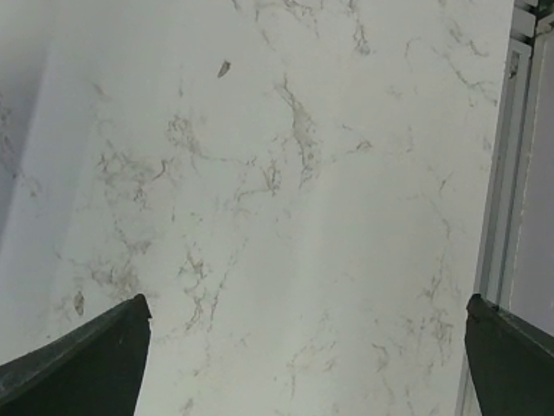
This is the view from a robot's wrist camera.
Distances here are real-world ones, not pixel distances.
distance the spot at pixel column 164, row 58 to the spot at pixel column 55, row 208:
12cm
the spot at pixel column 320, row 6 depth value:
41cm
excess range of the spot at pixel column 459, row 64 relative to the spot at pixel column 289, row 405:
7cm
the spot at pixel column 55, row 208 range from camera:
34cm
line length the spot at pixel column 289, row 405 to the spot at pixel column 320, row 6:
28cm
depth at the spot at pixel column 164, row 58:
37cm
